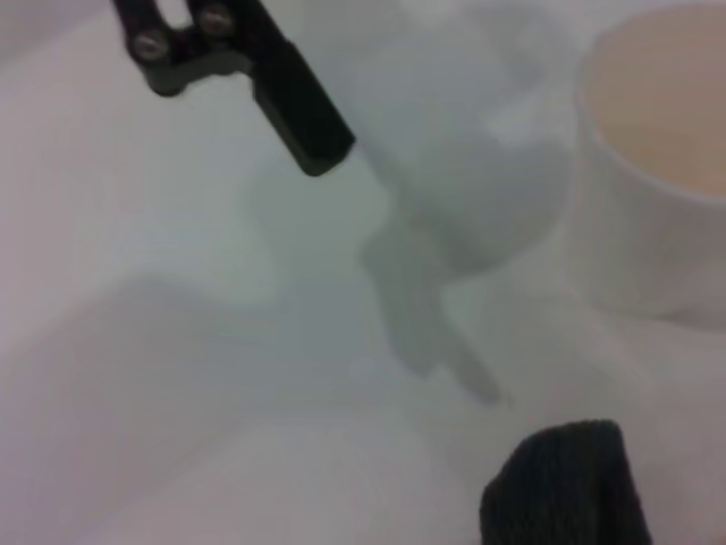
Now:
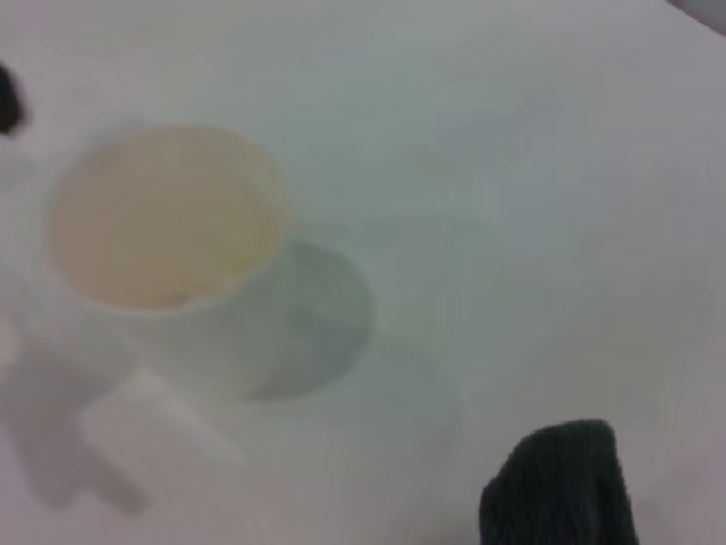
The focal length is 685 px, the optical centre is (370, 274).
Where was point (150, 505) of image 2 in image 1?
[531, 391]
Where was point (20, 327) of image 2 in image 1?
[410, 183]
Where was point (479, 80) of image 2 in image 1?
out of view
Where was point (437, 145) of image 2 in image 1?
out of view
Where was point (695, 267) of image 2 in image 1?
out of view
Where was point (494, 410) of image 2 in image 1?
out of view
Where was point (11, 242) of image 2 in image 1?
[404, 97]
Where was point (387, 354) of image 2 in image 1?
out of view
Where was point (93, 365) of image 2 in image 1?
[479, 238]
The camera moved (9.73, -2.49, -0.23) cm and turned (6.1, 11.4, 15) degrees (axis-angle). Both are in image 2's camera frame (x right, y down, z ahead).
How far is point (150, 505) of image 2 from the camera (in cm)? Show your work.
In image 1: (531, 391)
Lens distortion: small
Without the rotation = (531, 391) rotated by (-6.1, -11.4, -15) degrees = (429, 434)
Parallax in x = 429 - 150 = 279 px
Pixels from centre = 429 - 370 = 59 px
Depth = (focal length * move right - pixels from centre * move ahead) / parallax = (685 * 9.73 - 59 * (-0.23)) / 279 = (6665.05 - (-13.57)) / 279 = 6678.62 / 279 = 23.9 cm
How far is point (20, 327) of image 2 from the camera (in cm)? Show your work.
In image 1: (410, 183)
Lens distortion: small
Without the rotation = (410, 183) rotated by (-6.1, -11.4, -15) degrees = (259, 266)
Parallax in x = 259 - 20 = 239 px
Pixels from centre = 259 - 370 = -111 px
Depth = (focal length * move right - pixels from centre * move ahead) / parallax = (685 * 9.73 - (-111) * (-0.23)) / 239 = (6665.05 - 25.53) / 239 = 6639.52 / 239 = 27.8 cm
